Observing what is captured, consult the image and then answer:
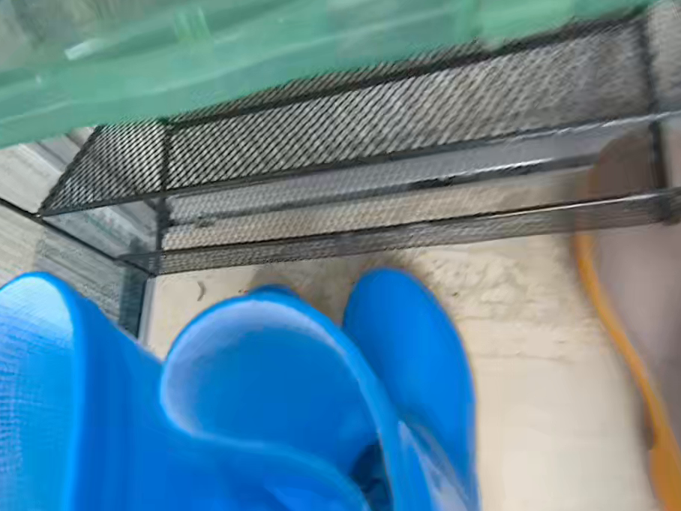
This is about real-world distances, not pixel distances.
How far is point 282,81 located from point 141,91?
0.039 metres

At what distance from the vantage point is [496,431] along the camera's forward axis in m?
0.334

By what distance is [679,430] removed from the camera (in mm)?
260

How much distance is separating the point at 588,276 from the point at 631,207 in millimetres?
46

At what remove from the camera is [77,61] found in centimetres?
14.1

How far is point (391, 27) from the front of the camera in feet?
0.394

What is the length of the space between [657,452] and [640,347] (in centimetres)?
5.3

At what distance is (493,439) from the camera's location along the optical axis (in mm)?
333

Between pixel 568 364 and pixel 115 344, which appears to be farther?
pixel 568 364

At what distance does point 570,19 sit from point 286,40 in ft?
0.202

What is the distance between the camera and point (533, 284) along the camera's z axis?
1.199 ft

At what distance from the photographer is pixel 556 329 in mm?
350

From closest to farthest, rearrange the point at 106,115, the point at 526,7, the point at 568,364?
the point at 526,7
the point at 106,115
the point at 568,364

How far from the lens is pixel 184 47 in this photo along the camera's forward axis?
131 mm

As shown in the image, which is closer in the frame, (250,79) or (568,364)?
(250,79)

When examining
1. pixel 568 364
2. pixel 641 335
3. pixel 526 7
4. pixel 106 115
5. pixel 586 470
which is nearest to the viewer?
pixel 526 7

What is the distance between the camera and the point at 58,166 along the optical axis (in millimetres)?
413

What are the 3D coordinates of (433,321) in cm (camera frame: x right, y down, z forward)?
(6.0, 4.3, 34.1)

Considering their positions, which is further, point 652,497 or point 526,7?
point 652,497

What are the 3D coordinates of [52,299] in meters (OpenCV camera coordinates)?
(-0.083, 0.012, 0.135)

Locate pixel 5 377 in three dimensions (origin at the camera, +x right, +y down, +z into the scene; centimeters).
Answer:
(-9.8, 3.3, 13.5)

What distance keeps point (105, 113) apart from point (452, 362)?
0.845 feet

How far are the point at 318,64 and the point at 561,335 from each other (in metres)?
0.285
